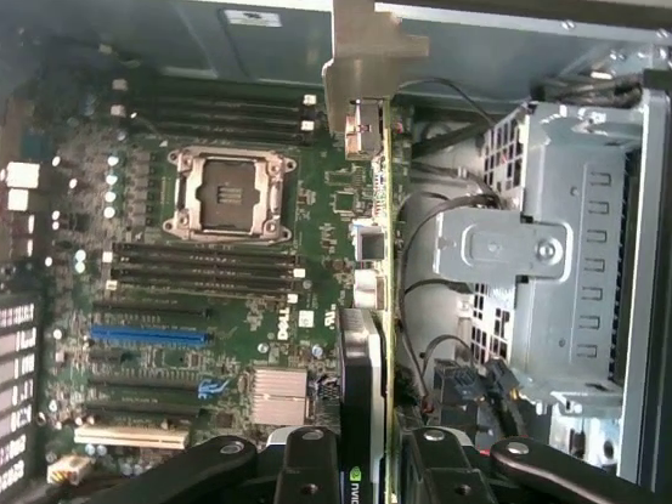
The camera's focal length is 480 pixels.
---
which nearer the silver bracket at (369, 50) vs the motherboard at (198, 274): The silver bracket.
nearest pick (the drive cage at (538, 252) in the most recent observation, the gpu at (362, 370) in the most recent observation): The gpu.
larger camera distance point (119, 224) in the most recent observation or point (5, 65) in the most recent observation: Point (119, 224) in the most recent observation.
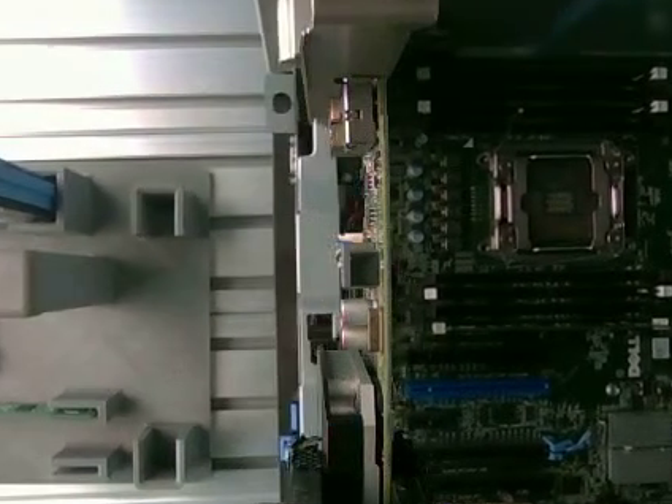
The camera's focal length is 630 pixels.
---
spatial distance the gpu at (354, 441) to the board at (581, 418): 314 mm.
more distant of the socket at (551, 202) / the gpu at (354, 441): The socket.
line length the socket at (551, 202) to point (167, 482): 294 mm.
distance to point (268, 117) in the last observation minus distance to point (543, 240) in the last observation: -137 mm.
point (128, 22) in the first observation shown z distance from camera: 298 mm.
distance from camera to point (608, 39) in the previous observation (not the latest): 251 mm.
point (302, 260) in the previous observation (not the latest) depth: 382 mm.
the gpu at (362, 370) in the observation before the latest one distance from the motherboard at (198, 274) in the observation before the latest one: 279 mm.
